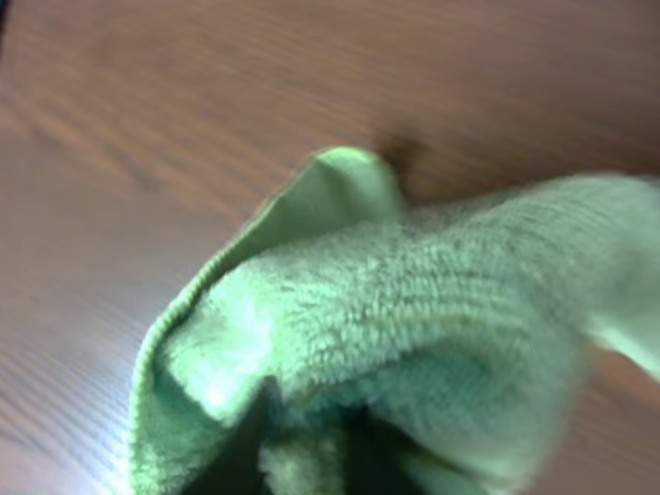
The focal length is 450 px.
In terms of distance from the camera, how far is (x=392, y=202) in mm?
248

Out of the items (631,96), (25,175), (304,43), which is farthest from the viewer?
(25,175)

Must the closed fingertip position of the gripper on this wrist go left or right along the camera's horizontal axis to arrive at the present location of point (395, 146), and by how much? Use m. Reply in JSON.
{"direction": "right", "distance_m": 0.042}

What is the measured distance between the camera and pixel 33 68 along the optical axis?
0.299 m

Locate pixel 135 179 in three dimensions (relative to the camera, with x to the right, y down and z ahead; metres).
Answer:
(-0.125, -0.044, 0.278)

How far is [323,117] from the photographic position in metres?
0.260

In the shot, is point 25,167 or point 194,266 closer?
point 194,266

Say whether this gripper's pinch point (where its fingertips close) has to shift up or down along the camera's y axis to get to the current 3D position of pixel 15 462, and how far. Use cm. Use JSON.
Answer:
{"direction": "down", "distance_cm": 10.6}

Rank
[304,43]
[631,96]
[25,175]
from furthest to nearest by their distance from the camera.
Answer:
[25,175], [304,43], [631,96]

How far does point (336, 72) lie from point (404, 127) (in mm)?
53

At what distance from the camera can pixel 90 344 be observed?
0.901ft

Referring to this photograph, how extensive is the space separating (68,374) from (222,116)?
0.192 meters

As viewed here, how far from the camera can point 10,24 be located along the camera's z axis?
30.6cm

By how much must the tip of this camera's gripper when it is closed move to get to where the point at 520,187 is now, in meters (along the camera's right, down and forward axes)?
(0.105, -0.066, 0.144)

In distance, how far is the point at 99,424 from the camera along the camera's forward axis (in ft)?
0.882

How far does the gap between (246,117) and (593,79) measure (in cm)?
19.0

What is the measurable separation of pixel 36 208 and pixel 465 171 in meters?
0.276

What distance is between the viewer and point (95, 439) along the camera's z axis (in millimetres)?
268

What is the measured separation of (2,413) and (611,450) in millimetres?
358

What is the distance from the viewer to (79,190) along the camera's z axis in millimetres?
285

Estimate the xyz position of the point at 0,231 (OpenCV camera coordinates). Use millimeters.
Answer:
(-228, -11, 294)

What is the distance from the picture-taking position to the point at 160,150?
27.7cm

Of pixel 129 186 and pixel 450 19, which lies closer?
pixel 450 19

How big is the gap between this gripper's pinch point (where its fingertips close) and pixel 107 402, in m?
0.228

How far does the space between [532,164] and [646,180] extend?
2.08 inches

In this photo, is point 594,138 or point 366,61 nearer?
point 594,138

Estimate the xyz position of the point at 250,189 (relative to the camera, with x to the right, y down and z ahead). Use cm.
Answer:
(-4.7, -3.5, 26.4)
